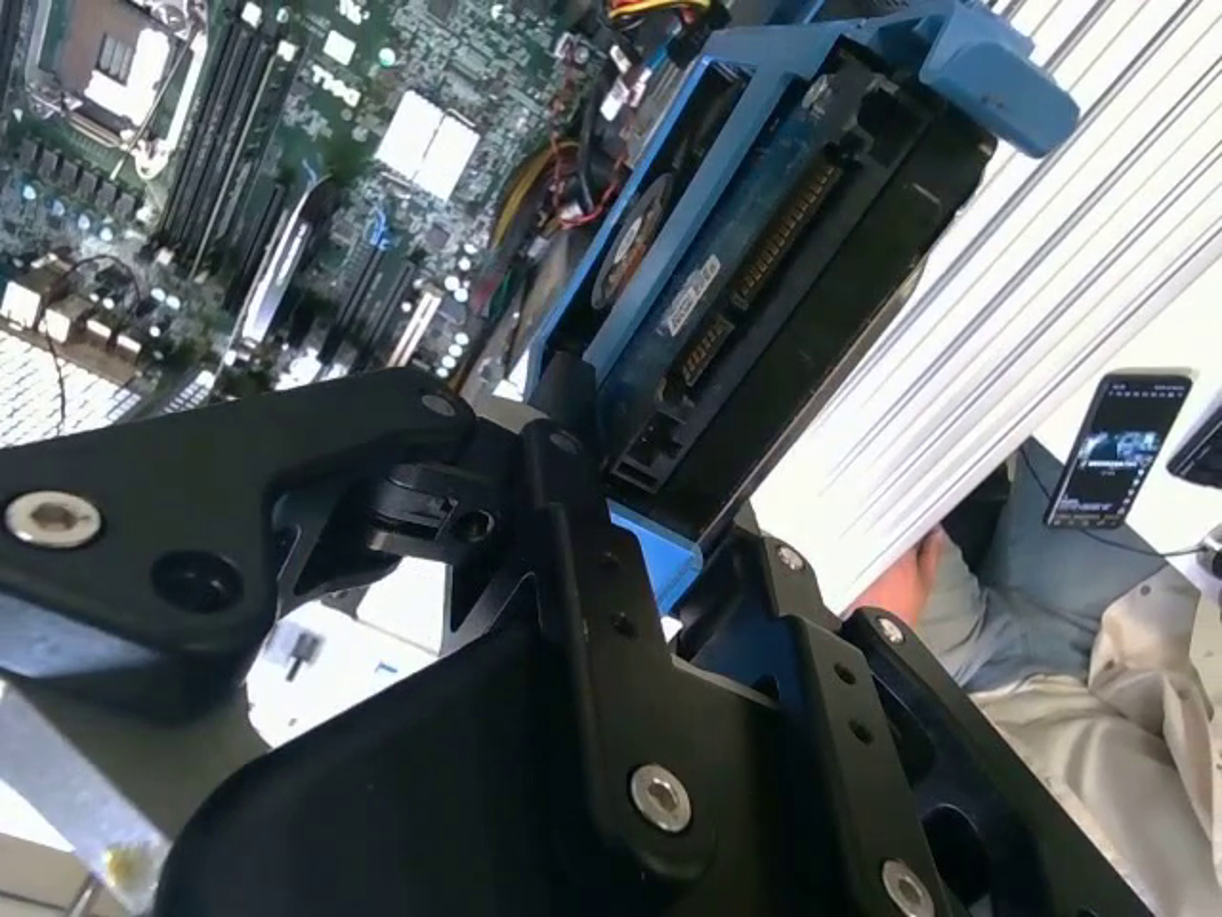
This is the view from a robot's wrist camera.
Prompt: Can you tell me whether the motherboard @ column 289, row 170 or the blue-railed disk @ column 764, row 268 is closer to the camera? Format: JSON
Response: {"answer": "blue-railed disk"}

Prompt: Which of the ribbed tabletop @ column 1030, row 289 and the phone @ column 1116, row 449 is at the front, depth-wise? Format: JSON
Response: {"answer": "ribbed tabletop"}

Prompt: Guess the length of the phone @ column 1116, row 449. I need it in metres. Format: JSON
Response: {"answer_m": 0.165}

